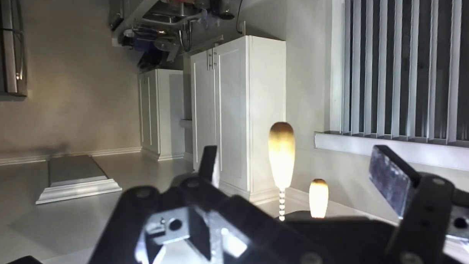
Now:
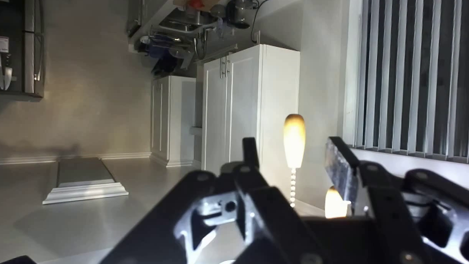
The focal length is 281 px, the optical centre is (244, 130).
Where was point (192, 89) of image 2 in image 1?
[179, 81]
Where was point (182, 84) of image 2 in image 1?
[169, 77]
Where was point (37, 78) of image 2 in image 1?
[19, 77]
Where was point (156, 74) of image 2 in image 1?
[142, 68]
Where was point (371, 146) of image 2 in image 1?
[357, 131]
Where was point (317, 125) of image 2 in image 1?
[305, 114]
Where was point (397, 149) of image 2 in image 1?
[382, 133]
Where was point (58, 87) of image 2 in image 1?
[41, 85]
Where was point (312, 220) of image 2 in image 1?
on the gripper
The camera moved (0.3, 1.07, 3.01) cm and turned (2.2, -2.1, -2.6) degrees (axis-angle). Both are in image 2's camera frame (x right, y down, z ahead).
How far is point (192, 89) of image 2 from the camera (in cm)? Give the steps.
Match in image 1: (179, 81)
Lens distortion: small
Corrected for the turn = (179, 81) rotated by (-2.2, 2.1, 2.6) degrees = (192, 90)
Shift in y = 90 - 89 = 1 px, too small to triangulate
Depth by eye ≈ 329.8 cm
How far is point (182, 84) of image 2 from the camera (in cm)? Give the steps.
Match in image 1: (169, 77)
Lens distortion: small
Corrected for the turn = (169, 77) rotated by (-2.2, 2.1, 2.6) degrees = (183, 85)
Shift in x = 183 - 182 = 1 px, too small to triangulate
Depth by eye ≈ 323.4 cm
